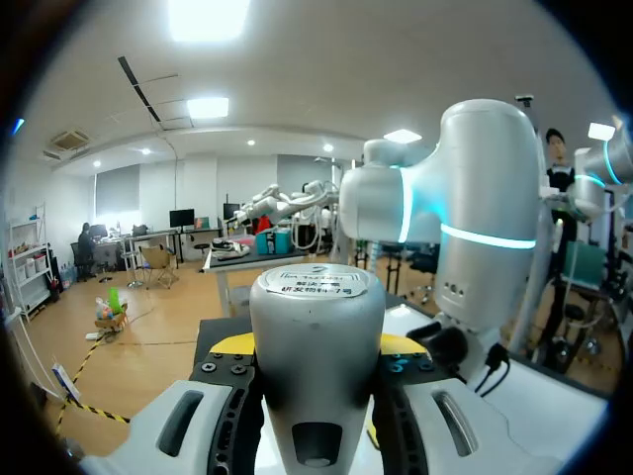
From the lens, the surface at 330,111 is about 2.86 m away.
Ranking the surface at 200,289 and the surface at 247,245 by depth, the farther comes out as the surface at 200,289.
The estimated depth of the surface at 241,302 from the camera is 1.93 m.
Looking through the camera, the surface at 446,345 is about 0.15 m away.
